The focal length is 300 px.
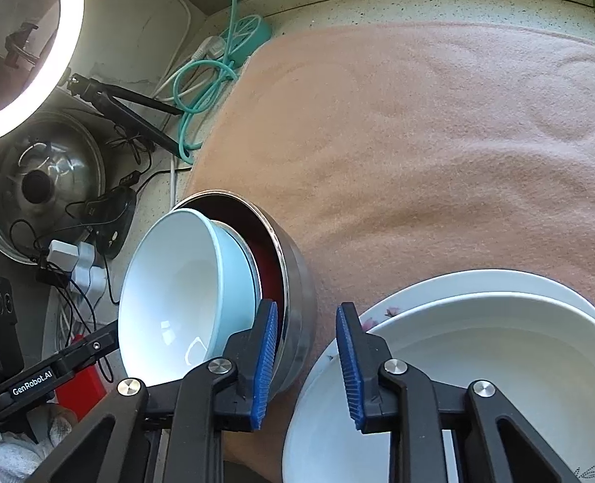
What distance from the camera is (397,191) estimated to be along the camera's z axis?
0.184 meters

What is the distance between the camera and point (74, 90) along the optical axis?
269mm

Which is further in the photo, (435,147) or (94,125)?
(94,125)

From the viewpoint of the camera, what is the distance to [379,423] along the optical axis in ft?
0.215

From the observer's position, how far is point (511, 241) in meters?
0.140

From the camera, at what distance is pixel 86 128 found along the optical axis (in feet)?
1.469

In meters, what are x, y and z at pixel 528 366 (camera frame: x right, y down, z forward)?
(0.106, 0.059, 0.098)

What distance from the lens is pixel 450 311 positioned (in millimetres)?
107

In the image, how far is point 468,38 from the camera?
7.17 inches

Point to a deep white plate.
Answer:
(551, 380)

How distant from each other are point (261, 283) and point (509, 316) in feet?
0.368

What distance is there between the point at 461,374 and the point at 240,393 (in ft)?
0.343

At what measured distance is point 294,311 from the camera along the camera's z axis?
135 mm

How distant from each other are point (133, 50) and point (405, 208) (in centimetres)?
50.5

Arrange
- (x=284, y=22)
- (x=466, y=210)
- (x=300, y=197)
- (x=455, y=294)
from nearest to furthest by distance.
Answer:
1. (x=455, y=294)
2. (x=466, y=210)
3. (x=300, y=197)
4. (x=284, y=22)

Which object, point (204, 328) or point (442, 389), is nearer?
point (442, 389)

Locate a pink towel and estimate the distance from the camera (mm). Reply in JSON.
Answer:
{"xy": [470, 146], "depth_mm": 164}

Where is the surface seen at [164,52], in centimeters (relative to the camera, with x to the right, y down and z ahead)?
(-24.5, -34.1, 42.4)

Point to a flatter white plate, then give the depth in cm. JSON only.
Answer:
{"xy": [485, 284], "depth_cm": 12.2}

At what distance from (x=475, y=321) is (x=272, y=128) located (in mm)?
232
